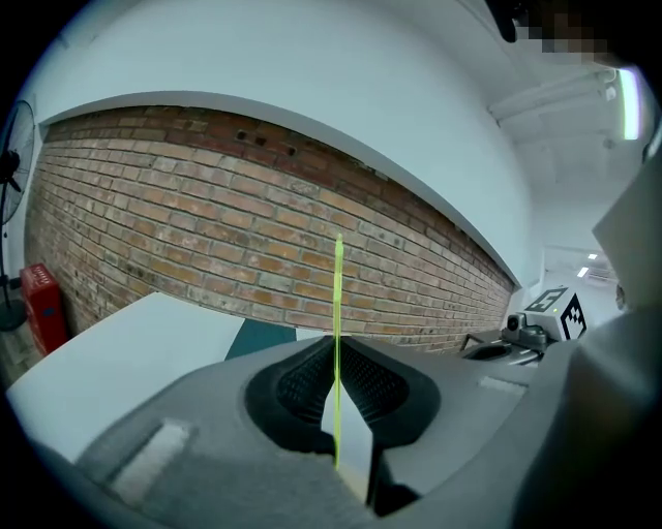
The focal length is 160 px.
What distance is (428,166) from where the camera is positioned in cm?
49.6

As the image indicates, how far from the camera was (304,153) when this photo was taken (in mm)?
489

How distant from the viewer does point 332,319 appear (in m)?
0.61

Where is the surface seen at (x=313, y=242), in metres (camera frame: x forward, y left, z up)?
(0.545, 0.067, 0.069)

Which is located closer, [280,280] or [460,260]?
[280,280]

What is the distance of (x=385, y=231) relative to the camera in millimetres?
629

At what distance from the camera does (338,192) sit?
0.55 meters

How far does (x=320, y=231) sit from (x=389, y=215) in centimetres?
30.9

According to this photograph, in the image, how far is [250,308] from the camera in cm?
50.3

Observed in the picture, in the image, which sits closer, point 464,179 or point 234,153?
point 234,153

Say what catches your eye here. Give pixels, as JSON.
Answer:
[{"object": "thin yellow-green star stick", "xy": [337, 279]}]

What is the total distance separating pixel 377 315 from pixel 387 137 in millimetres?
708

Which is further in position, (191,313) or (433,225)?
(433,225)

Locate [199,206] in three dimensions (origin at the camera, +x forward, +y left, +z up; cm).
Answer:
(40.6, 44.2, 18.5)

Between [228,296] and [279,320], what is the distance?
0.671 ft

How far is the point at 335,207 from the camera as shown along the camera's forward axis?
55.2cm

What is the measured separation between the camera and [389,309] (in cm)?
69.2

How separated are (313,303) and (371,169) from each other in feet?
1.90
